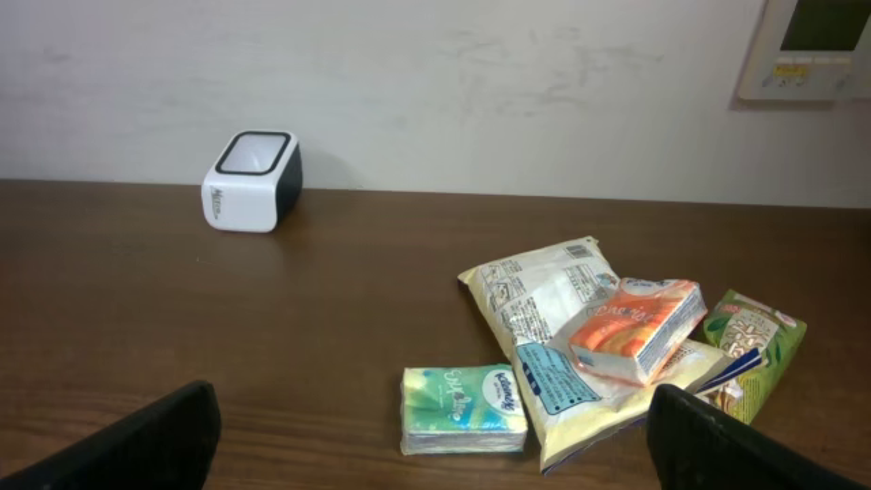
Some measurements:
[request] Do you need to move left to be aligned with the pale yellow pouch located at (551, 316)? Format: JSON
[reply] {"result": false}
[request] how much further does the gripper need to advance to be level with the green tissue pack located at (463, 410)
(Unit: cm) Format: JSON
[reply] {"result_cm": 12.5}
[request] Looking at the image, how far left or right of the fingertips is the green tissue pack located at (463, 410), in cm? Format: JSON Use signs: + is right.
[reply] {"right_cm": 1.8}
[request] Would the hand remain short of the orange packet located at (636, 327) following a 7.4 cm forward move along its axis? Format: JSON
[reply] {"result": true}
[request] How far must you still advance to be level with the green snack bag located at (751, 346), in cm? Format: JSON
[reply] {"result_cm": 16.1}
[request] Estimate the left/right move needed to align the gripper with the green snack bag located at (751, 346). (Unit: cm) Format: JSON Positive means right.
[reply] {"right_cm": 20.7}
